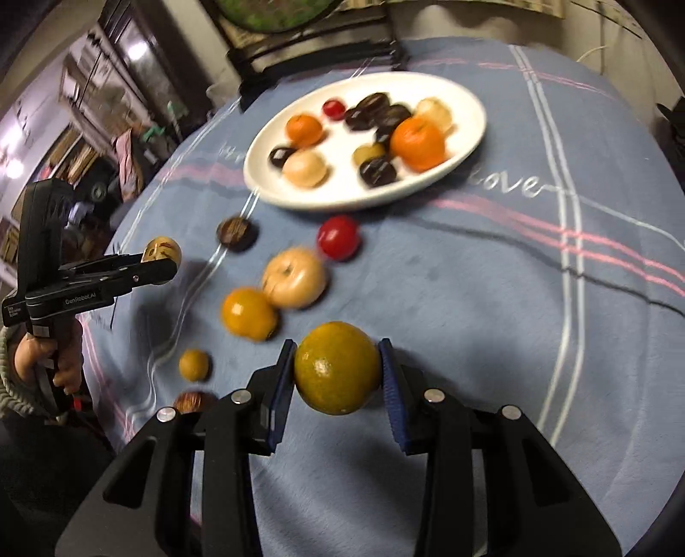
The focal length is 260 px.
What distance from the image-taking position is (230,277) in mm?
233

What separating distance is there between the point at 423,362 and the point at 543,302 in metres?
0.086

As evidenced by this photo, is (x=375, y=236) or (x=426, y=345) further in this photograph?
(x=375, y=236)

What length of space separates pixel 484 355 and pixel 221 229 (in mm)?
248

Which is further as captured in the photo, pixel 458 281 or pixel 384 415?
pixel 458 281

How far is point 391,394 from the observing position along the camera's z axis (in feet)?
0.282

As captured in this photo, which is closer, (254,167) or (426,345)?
(426,345)

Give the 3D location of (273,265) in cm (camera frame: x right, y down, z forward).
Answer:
(-4.7, -1.0, 18.5)

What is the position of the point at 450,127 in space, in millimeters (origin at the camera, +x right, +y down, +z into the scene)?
(111, -152, 215)

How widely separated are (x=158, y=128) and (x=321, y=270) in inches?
78.85

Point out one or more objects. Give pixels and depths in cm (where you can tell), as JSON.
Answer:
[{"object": "greenish-yellow round citrus", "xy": [338, 371], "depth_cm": 9.7}, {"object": "cloth", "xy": [492, 300], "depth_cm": 14.3}, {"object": "glossy white oval plate", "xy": [466, 142]}]

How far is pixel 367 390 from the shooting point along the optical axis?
101 millimetres

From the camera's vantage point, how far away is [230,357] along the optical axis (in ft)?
0.624

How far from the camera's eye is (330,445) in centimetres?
13.6

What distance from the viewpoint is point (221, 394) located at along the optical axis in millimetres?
176

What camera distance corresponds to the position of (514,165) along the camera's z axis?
0.179 meters

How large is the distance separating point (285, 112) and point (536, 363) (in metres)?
0.378

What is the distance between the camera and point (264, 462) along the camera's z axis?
5.54 inches
